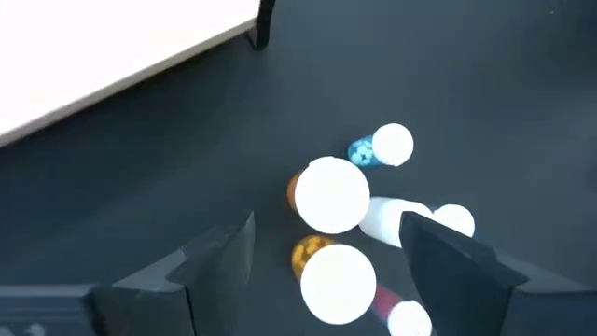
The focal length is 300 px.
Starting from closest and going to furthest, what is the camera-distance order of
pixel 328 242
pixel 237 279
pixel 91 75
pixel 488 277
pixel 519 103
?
pixel 488 277, pixel 237 279, pixel 91 75, pixel 328 242, pixel 519 103

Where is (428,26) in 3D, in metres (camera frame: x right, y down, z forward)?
(0.121, -0.136, 0.284)

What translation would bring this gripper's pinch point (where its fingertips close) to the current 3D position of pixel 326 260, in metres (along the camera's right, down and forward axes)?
(0.006, 0.037, 0.078)

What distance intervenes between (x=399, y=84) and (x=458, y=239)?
0.730ft

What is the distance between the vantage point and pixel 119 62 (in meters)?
0.184

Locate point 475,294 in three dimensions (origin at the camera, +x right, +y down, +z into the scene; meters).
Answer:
(0.039, 0.028, 0.067)

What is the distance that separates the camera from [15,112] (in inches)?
6.96

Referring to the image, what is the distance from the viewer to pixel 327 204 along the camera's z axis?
203 millimetres

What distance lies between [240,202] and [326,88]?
12.3cm

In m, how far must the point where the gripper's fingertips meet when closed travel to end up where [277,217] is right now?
0.152

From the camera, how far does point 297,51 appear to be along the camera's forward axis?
0.861ft

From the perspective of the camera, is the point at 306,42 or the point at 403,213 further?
the point at 306,42

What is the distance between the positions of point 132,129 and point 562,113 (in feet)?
1.322

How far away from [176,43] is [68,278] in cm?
18.9

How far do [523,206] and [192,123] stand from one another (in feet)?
1.037

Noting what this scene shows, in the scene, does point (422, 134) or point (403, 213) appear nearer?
point (403, 213)

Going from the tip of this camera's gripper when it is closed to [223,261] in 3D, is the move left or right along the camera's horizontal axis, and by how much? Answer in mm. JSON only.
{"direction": "left", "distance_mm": 30}

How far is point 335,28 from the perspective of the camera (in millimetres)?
268

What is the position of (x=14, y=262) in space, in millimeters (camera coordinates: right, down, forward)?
(-206, 66, 215)

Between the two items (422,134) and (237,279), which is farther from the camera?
(422,134)

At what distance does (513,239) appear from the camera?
28.4cm

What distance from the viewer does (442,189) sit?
0.905ft

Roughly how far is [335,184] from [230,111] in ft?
0.369

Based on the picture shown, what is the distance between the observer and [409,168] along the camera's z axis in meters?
0.270

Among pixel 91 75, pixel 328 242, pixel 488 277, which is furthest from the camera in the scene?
pixel 328 242

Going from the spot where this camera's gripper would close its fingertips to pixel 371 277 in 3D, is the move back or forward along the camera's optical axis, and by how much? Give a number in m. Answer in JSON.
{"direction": "forward", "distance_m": 0.080}

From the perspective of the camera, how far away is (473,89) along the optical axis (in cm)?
29.1
